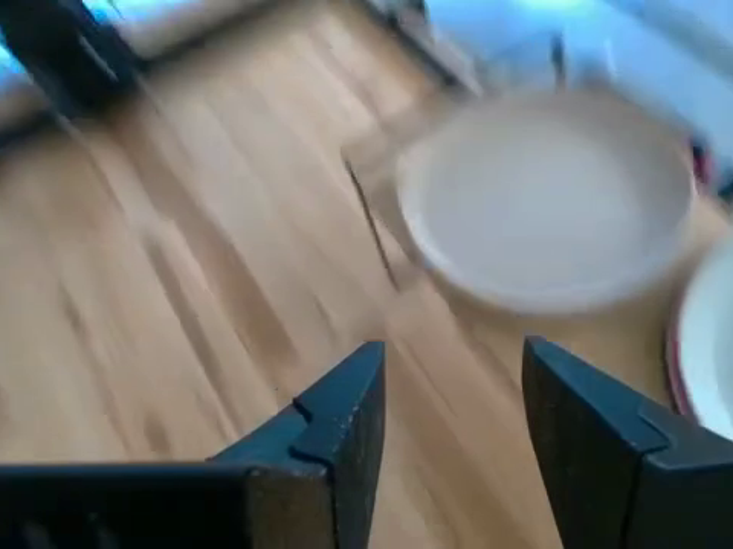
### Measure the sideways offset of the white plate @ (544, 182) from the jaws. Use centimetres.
8.1 centimetres to the right

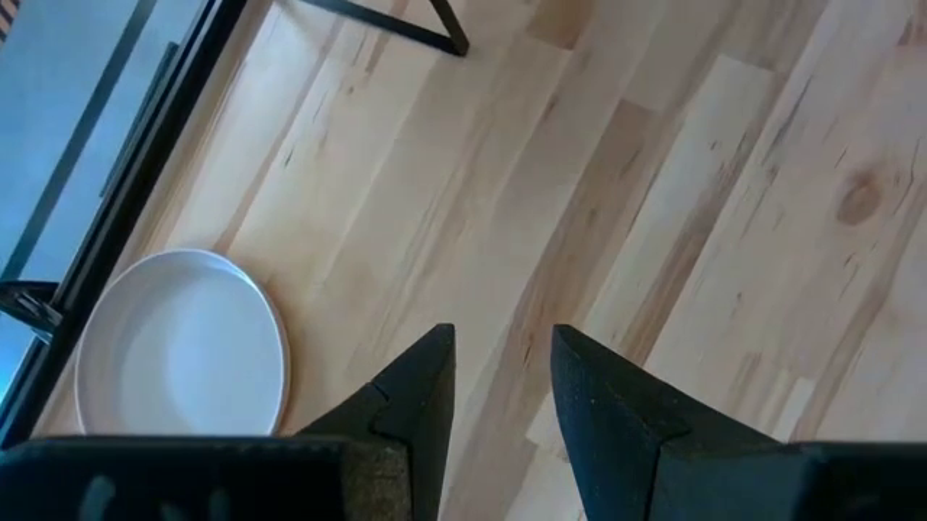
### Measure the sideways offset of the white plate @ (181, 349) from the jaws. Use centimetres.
23.6 centimetres to the left

